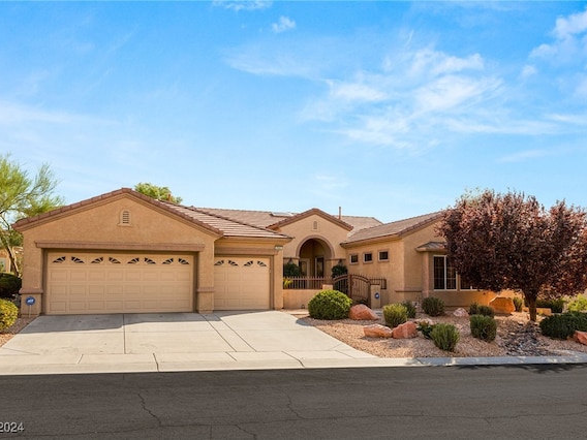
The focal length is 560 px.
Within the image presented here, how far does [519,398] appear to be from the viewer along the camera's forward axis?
33.5 ft

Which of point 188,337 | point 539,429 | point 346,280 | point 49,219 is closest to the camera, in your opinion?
point 539,429

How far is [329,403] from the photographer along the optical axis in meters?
9.35

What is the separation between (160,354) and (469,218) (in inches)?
484

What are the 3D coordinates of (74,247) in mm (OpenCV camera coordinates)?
(-7890, 991, 20185)

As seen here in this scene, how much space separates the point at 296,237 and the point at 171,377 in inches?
783

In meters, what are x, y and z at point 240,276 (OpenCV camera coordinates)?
(-2.25, 2.38, 23.59)

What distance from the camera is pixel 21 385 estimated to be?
33.5 ft

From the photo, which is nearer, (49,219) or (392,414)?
(392,414)

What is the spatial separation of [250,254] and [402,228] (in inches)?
327

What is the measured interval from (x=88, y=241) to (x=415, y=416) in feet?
49.9

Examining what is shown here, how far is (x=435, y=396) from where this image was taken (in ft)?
33.3

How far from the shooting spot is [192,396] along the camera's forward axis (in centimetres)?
962

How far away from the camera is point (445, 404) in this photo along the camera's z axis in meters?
9.49

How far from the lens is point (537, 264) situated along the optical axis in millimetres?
19094

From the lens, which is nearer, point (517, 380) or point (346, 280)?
point (517, 380)

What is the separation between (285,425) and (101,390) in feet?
12.5

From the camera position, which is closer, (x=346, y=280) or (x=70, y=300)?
(x=70, y=300)

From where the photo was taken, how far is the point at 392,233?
2691 centimetres

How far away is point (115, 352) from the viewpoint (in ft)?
46.5

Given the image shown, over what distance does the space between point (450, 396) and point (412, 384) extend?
117 cm

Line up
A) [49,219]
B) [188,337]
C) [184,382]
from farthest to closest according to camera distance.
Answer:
[49,219] → [188,337] → [184,382]

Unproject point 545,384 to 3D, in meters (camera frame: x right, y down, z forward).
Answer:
(5.32, 3.49, 11.77)
